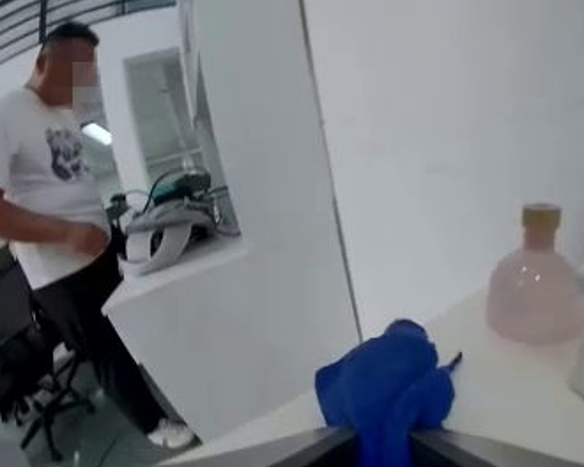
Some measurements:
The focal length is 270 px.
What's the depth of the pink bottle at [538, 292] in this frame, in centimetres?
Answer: The depth of the pink bottle at [538, 292] is 13.0 cm.
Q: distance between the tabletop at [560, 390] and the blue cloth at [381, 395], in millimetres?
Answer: The tabletop at [560, 390] and the blue cloth at [381, 395] are 132 mm apart.
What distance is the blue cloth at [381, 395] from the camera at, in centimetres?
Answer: The camera sees the blue cloth at [381, 395] at a depth of 8.7 cm.
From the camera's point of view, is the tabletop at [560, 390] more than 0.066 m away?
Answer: Yes
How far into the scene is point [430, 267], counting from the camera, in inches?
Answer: The camera sees point [430, 267] at a depth of 16.3 in.
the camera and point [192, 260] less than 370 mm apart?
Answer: No
